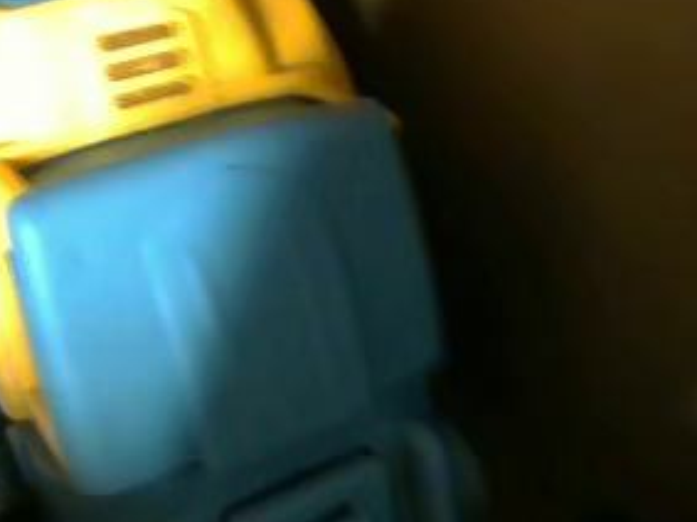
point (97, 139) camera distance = 79 mm
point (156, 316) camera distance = 70 mm
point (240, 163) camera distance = 72 mm
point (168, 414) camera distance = 71 mm
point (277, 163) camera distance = 73 mm
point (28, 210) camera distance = 67 mm
